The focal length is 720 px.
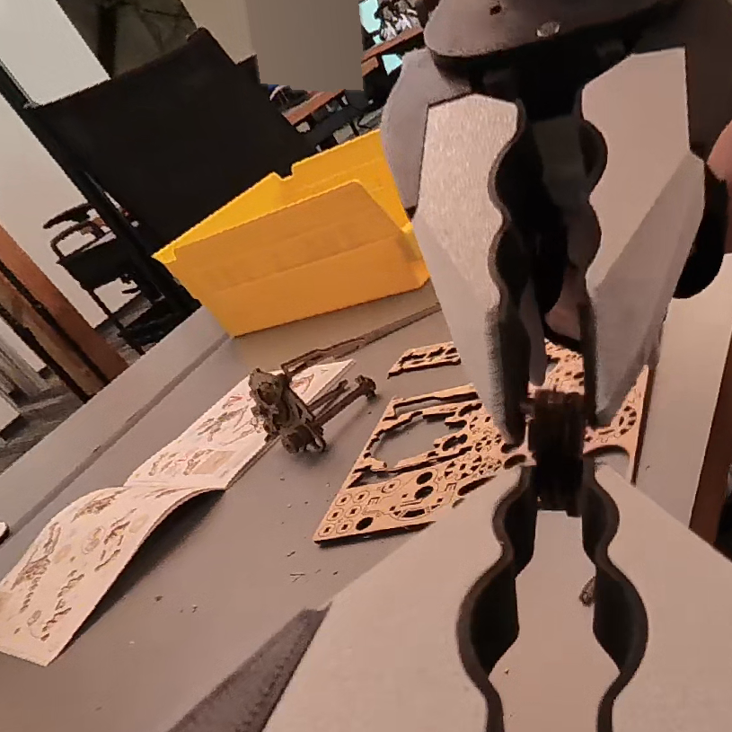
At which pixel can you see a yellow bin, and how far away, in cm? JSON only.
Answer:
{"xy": [289, 252], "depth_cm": 74.0}

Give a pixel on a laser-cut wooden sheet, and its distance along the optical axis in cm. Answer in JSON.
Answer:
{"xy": [419, 477], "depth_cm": 39.7}

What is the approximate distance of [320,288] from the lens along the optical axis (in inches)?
29.66

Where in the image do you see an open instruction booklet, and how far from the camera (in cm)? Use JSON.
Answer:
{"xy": [111, 533], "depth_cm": 51.9}

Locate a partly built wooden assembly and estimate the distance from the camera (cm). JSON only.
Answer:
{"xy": [298, 407], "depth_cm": 49.9}

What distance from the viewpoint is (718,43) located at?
0.581 ft

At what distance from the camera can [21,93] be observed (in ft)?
7.395

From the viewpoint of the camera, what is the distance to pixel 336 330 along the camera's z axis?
710 millimetres
